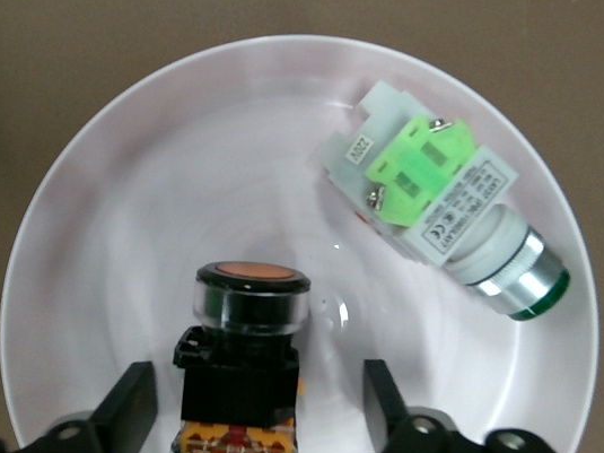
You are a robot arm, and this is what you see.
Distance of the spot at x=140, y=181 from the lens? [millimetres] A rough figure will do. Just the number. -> 145
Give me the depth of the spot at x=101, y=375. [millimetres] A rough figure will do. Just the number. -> 147
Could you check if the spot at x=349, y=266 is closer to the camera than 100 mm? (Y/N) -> N
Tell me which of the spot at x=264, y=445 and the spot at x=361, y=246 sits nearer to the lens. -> spot at x=264, y=445
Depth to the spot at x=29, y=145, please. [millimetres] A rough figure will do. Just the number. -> 149
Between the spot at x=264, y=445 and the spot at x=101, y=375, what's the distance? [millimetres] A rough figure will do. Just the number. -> 62
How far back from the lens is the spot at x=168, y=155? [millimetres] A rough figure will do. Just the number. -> 145
